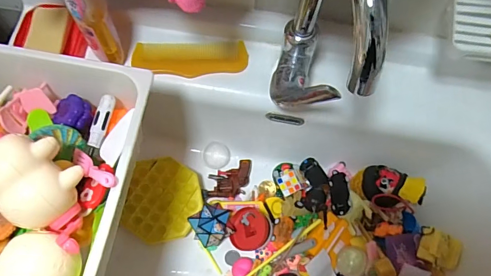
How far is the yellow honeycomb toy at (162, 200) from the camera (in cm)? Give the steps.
Endpoints: (162, 157), (162, 243)
Real span ≈ 13.3 cm
Apparent span = 243 - 157 = 86 px
Focal length ≈ 380 px
Depth = focal length · real span / apparent span = 380 · 13.3 / 86 = 58.8 cm
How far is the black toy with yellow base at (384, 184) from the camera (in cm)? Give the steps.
Endpoints: (350, 180), (426, 187)
Real span ≈ 11.1 cm
Apparent span = √((426 - 350)² + (187 - 180)²) = 76 px
Depth = focal length · real span / apparent span = 380 · 11.1 / 76 = 55.5 cm
